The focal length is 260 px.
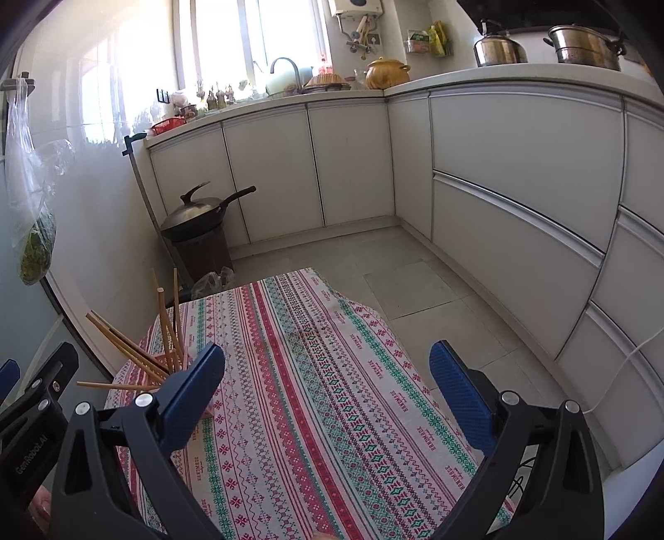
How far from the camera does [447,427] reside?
0.897ft

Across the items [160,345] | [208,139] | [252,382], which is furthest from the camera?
[208,139]

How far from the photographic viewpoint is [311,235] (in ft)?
4.46

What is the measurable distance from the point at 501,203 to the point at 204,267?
1137 mm

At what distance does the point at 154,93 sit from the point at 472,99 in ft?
5.10

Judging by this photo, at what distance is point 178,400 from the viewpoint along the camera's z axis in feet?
0.22

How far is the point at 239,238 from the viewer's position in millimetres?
1277

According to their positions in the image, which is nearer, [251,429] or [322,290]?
[251,429]

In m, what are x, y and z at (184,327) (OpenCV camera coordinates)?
(-0.335, 0.123, 0.521)

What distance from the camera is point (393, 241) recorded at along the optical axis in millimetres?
1301

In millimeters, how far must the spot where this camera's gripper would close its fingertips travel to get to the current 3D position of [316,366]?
301

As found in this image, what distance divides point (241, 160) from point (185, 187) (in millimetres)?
313

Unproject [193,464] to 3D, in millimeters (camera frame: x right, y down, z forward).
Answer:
(-196, 277, 258)

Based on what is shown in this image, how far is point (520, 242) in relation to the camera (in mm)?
548

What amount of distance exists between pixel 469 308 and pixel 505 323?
0.15 meters

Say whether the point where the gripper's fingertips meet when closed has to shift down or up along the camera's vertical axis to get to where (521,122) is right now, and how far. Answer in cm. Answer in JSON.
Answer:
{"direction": "up", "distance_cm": 40.6}

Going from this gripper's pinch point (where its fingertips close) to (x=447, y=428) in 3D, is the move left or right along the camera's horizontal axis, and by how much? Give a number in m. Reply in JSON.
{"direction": "right", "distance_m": 0.160}

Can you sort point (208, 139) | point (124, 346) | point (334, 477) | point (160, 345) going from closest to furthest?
point (334, 477)
point (124, 346)
point (160, 345)
point (208, 139)

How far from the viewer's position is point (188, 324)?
528 mm

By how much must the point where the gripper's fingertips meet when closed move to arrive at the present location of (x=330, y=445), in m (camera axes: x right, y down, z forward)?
(0.002, 0.190, 0.157)

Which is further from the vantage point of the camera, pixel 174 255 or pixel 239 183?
pixel 239 183

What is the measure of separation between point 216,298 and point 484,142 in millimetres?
858

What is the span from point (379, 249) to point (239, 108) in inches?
37.91

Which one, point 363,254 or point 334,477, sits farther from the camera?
point 363,254

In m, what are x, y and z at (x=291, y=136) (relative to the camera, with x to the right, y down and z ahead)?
(-0.168, -0.648, 1.063)

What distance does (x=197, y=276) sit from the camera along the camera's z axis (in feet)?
3.49

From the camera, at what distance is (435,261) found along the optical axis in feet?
3.56
